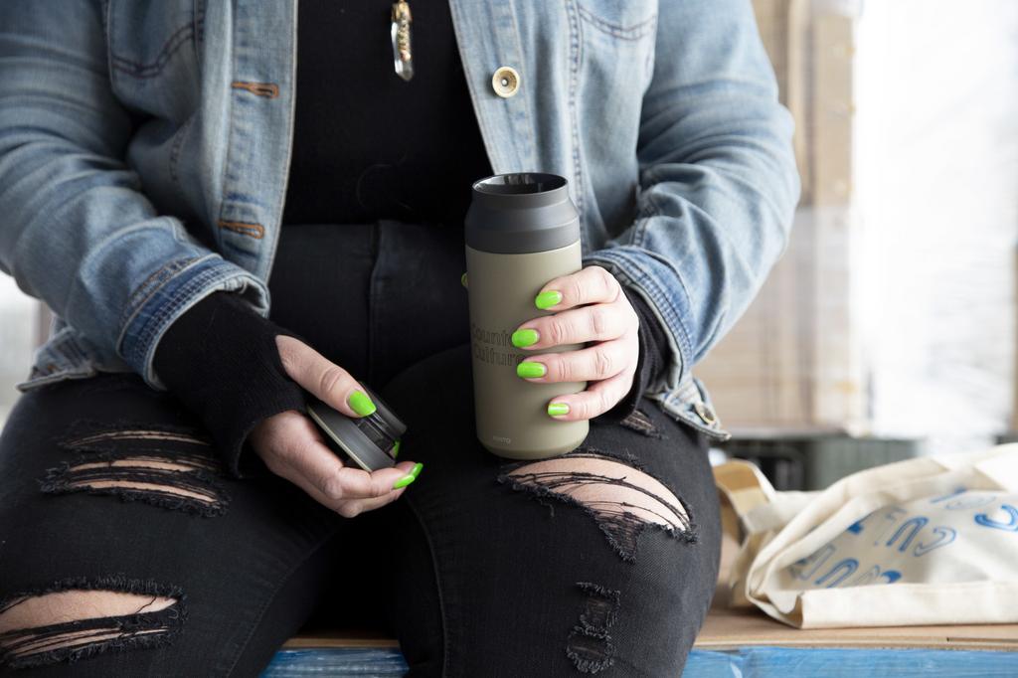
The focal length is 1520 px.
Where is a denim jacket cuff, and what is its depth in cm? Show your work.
Pixel: (178, 303)
Edges: (118, 351), (239, 265)
Apparent size = √((239 - 118)² + (351 - 265)²) = 148 px
Real size ≈ 9.3 cm
Distance = focal length × real size / apparent size = 1520 × 9.3 / 148 = 95.5 cm
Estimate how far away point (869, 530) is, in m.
1.08
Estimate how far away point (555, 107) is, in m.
1.03
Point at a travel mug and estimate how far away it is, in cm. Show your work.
Pixel: (504, 300)
Edges: (518, 172), (518, 457)
Apparent size = 457 - 172 = 285 px
Real size ≈ 16.1 cm
Distance = focal length × real size / apparent size = 1520 × 16.1 / 285 = 85.9 cm
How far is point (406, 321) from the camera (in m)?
1.01
